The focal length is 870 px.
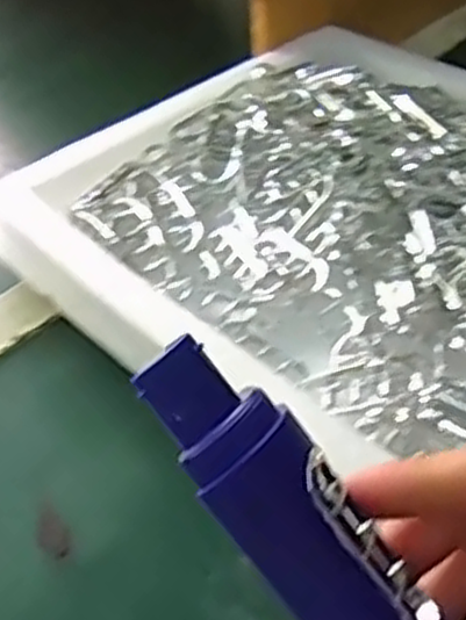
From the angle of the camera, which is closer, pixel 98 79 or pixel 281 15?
pixel 281 15

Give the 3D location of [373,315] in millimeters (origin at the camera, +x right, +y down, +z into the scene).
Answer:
(63, 2, 396)

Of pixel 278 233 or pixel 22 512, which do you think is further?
pixel 278 233

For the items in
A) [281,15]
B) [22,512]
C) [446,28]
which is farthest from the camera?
[446,28]

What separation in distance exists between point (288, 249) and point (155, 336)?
9.0 cm

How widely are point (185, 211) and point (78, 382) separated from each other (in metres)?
0.107

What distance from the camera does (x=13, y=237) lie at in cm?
44.8

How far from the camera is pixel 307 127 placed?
1.577ft

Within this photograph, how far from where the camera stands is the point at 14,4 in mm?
858

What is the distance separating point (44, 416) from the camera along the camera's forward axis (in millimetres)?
409

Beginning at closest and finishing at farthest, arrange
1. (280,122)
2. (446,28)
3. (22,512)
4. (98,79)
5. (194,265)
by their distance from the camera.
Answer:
(22,512)
(194,265)
(280,122)
(446,28)
(98,79)

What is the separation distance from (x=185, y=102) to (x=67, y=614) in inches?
12.42

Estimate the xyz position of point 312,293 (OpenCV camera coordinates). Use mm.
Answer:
(37, -8, 413)

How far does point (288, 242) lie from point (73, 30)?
0.535m

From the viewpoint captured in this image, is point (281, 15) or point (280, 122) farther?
point (281, 15)

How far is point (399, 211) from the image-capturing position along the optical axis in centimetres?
43.7

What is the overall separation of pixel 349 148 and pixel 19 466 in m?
0.233

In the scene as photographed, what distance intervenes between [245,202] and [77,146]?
0.117 metres

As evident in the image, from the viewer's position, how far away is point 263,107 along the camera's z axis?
50.9cm

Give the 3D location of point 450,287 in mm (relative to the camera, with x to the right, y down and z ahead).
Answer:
(96, -10, 391)

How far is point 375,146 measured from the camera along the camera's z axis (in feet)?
1.506

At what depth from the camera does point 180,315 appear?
0.381m

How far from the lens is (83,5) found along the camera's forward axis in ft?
2.850
